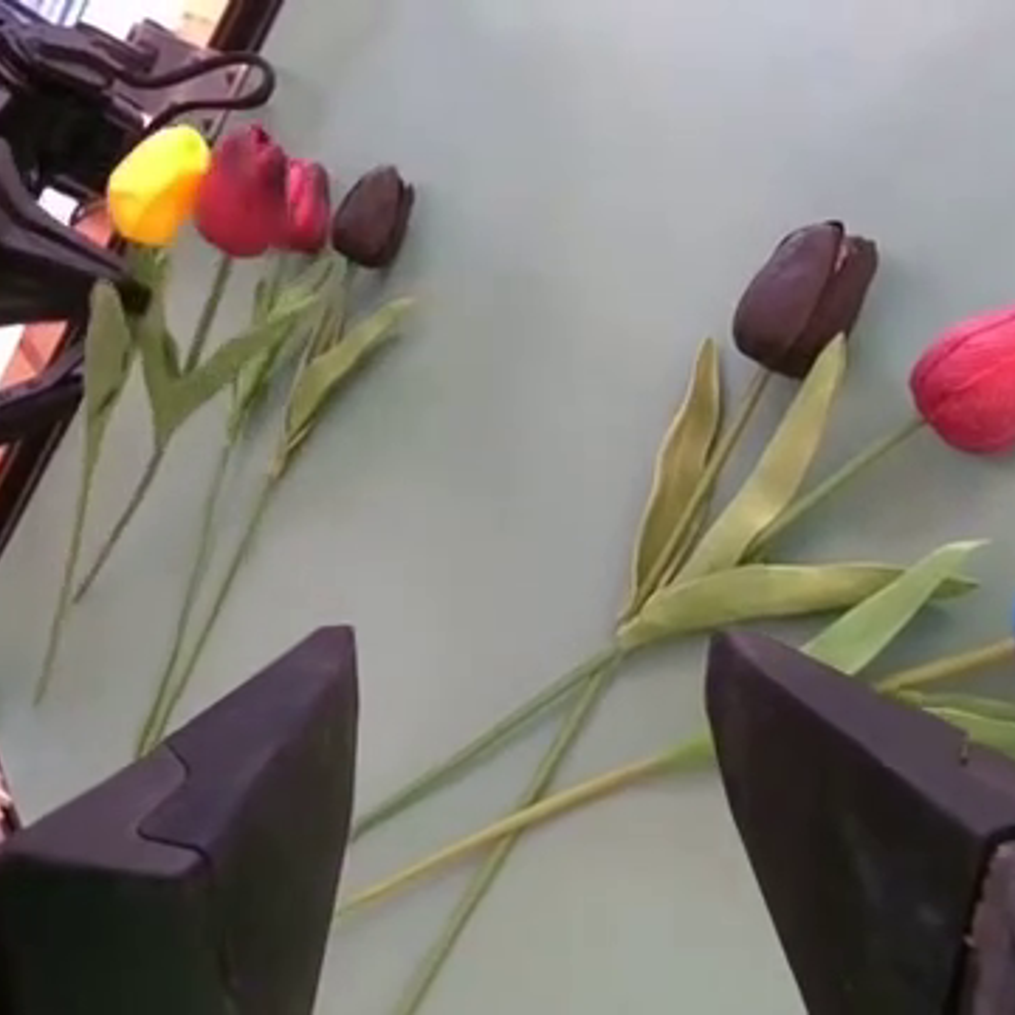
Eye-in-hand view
Starting above the red tulip at <1002, 367>, does the gripper need to move left in the image to reach the black tulip at <804, 291>?
Answer:
yes
If the goal is to get the black tulip at <804, 291> nearer the photo's vertical midline, should I tap its left or right side?
Answer:
right
